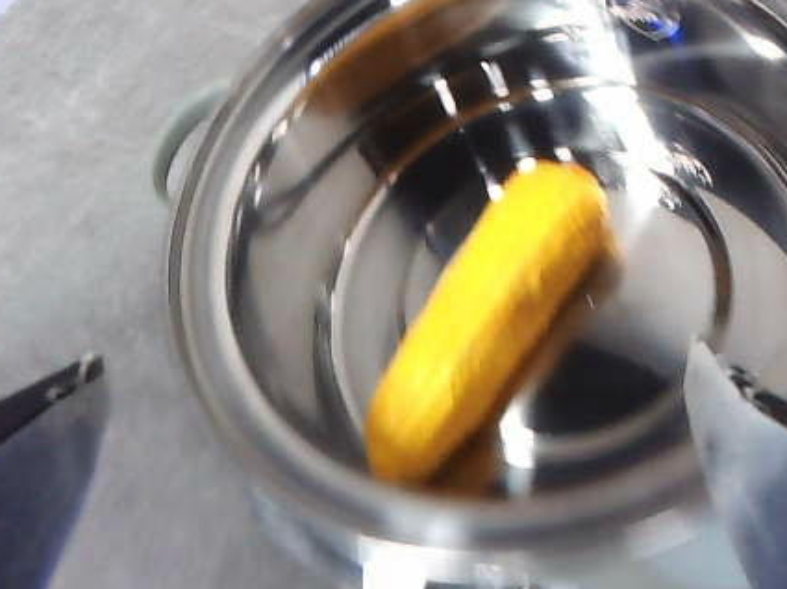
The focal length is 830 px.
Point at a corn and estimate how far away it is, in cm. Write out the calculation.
Pixel: (536, 239)
Endpoints: (432, 291), (527, 353)
Size in the image = sqrt((527 - 432)**2 + (353 - 291)**2) = 113 px
Real size ~ 4.1 cm
Distance = focal length * real size / size in the image = 830 * 4.1 / 113 = 30.1 cm
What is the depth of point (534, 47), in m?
0.344
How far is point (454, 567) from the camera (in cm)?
21.1
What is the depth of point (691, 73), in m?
0.308
